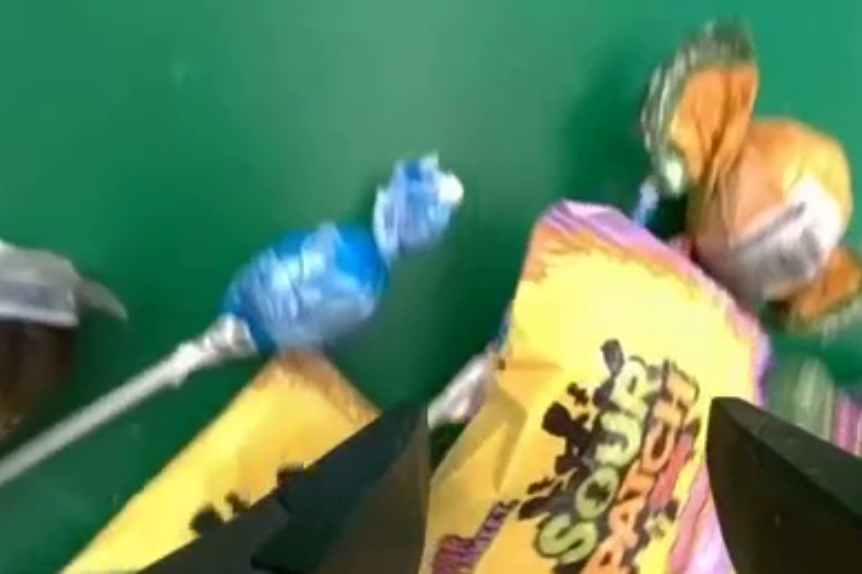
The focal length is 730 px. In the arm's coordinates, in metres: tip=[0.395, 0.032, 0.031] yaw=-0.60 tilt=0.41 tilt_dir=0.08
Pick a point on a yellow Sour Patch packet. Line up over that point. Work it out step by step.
Yellow Sour Patch packet: pixel (606, 442)
Where the gripper would land: (561, 446)
Gap right in the picture ≈ 0.009 m
Gap up in the picture ≈ 0.000 m
Picture right, in the arm's axes = (cos(yaw), sin(yaw)) = (cos(-0.60), sin(-0.60)) = (0.825, -0.565)
Picture up, in the arm's axes = (-sin(yaw), cos(yaw)) = (0.565, 0.825)
Move = gap right × picture right + gap up × picture up = 0.009 × (0.825, -0.565) + 0.000 × (0.565, 0.825) = (0.007, -0.005) m
Goal = tip + move = (0.395, 0.032) + (0.007, -0.005) = (0.402, 0.027) m
Length of the move = √(0.007² + (-0.005)²) = 0.009 m
Lined up to begin with (within 0.02 m)? 0.009 < 0.02, so yes
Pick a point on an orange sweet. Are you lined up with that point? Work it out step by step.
Orange sweet: pixel (767, 189)
Where the gripper would land: (561, 446)
Gap right in the picture ≈ 0.046 m
Gap up in the picture ≈ 0.041 m
Picture right, in the arm's axes = (cos(yaw), sin(yaw)) = (cos(-0.60), sin(-0.60)) = (0.825, -0.565)
Picture up, in the arm's axes = (-sin(yaw), cos(yaw)) = (0.565, 0.825)
Move = gap right × picture right + gap up × picture up = 0.046 × (0.825, -0.565) + 0.041 × (0.565, 0.825) = (0.061, 0.008) m
Goal = tip + move = (0.395, 0.032) + (0.061, 0.008) = (0.456, 0.040) m
Length of the move = √(0.061² + 0.008²) = 0.062 m
Lined up (within 0.02 m)? 0.062 ≥ 0.02, so no
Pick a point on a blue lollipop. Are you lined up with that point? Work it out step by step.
Blue lollipop: pixel (304, 282)
Where the gripper would land: (561, 446)
Gap right in the picture ≈ -0.036 m
Gap up in the picture ≈ 0.025 m
Picture right, in the arm's axes = (cos(yaw), sin(yaw)) = (cos(-0.60), sin(-0.60)) = (0.825, -0.565)
Picture up, in the arm's axes = (-sin(yaw), cos(yaw)) = (0.565, 0.825)
Move = gap right × picture right + gap up × picture up = -0.036 × (0.825, -0.565) + 0.025 × (0.565, 0.825) = (-0.016, 0.041) m
Goal = tip + move = (0.395, 0.032) + (-0.016, 0.041) = (0.379, 0.073) m
Length of the move = √((-0.016)² + 0.041²) = 0.044 m
Lined up (within 0.02 m)? 0.044 ≥ 0.02, so no
